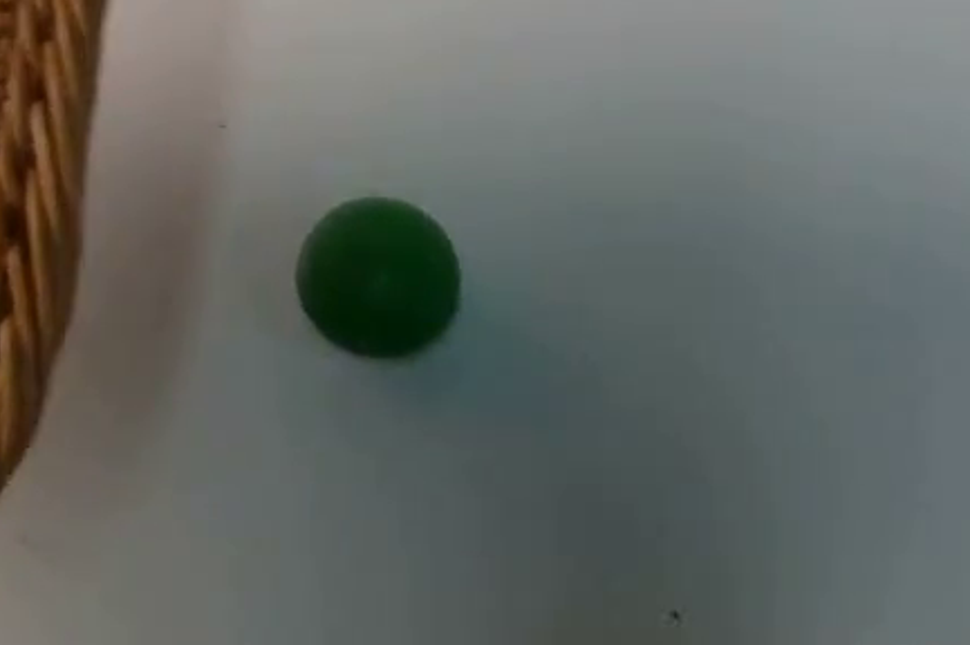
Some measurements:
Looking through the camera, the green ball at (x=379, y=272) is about 36 centimeters away.
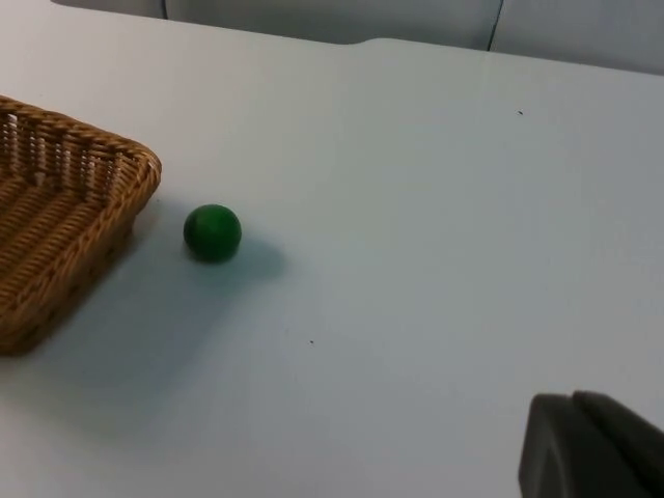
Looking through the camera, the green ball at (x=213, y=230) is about 48 centimeters away.
